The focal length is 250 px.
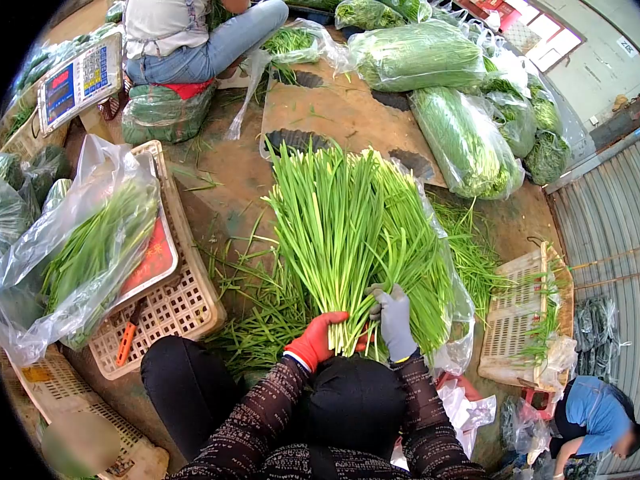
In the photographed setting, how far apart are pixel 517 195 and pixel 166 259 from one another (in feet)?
6.51

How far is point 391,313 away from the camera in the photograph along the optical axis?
40.2cm

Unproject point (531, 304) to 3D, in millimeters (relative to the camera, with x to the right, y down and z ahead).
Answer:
(838, 258, 684)

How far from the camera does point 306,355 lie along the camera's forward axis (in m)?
0.41

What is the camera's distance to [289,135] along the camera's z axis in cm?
79.4

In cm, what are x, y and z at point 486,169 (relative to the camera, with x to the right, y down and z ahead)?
(61.4, -27.5, 74.0)

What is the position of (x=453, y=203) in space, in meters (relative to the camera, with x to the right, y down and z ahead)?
(0.650, -0.185, 1.067)

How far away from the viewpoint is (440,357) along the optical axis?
61.3 cm

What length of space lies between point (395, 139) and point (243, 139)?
0.60 meters

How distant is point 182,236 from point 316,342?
1.297 ft

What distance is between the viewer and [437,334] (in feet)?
1.72

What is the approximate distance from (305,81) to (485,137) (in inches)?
33.08

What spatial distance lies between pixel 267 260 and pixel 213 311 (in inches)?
10.80

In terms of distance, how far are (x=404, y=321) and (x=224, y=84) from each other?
3.755 ft

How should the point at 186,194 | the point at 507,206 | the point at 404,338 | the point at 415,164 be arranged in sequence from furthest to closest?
the point at 507,206 > the point at 415,164 > the point at 186,194 > the point at 404,338

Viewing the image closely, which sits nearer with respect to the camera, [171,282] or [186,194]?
[171,282]

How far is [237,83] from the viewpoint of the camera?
92.2 centimetres

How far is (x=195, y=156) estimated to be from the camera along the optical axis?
78.5 centimetres

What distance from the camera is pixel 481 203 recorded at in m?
1.11

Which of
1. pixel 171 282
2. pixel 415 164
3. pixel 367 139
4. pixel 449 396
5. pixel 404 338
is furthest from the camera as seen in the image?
pixel 415 164

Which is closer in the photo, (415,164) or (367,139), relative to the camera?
(367,139)

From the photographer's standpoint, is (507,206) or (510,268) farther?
(507,206)

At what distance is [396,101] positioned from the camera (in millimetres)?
1019
